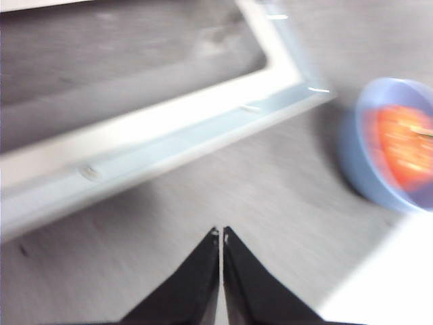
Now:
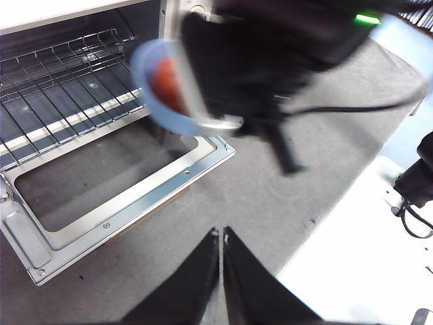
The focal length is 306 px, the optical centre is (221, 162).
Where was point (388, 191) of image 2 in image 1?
out of view
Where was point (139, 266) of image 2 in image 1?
[133, 251]
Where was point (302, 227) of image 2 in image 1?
[381, 236]
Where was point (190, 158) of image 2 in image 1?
[253, 87]
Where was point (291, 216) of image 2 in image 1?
[369, 214]
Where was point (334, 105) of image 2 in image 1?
out of view
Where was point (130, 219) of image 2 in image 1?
[136, 174]
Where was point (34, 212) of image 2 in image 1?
out of view
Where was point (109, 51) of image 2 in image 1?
out of view
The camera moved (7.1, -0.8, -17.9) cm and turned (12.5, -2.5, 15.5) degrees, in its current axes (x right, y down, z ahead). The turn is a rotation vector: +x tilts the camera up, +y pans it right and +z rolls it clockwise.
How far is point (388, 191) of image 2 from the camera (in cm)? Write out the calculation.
Match in image 1: out of view, so can't triangulate
Estimated depth ≈ 53.7 cm
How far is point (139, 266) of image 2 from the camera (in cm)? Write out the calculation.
Match in image 1: (133, 251)
Lens distortion: small
With the camera's turn undone = (133, 251) rotated by (-12.5, 2.5, -15.5) degrees = (178, 349)
Parallax in y = 349 - 266 = 83 px
Pixels from centre = 349 - 162 = 187 px
Depth = (focal length · move down - pixels from centre · move ahead) / parallax = (306 · (-0.8) - 187 · (-17.9)) / 83 = (-244.8 - (-3347.3)) / 83 = 3102.5 / 83 = 37.4 cm
